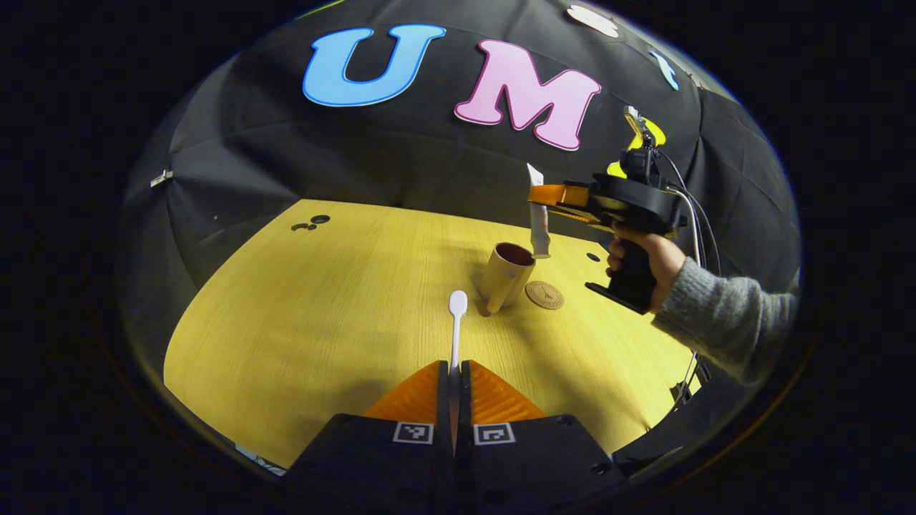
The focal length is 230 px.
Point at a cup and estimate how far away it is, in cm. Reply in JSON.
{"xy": [507, 272], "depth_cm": 32.4}
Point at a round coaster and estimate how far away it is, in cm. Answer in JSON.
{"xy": [545, 295], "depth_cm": 45.0}
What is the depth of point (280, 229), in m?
0.437
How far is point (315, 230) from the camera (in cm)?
47.1
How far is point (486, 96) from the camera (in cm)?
40.0
